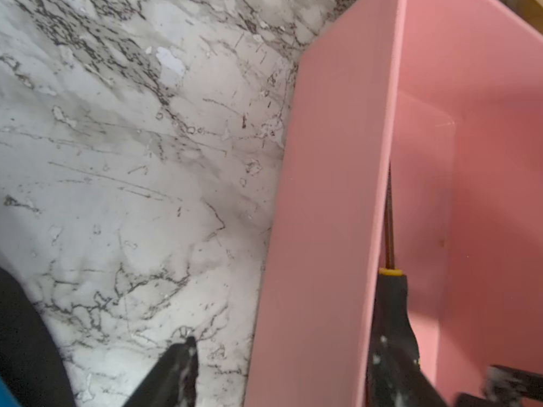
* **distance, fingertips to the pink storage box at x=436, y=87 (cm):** 17.5
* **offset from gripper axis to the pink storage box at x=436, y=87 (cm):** 9.1 right / 2.3 up
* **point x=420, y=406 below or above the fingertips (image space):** below
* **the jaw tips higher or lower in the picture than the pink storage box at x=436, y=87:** lower
